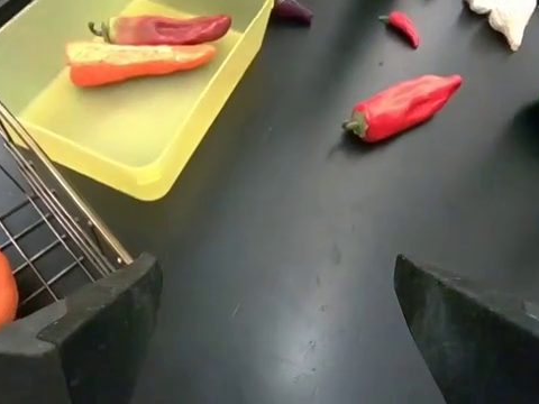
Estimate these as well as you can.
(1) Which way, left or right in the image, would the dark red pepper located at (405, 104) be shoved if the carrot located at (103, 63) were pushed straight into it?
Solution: right
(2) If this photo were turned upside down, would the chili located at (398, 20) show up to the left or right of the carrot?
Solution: left
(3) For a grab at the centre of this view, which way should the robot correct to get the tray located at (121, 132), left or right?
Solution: left
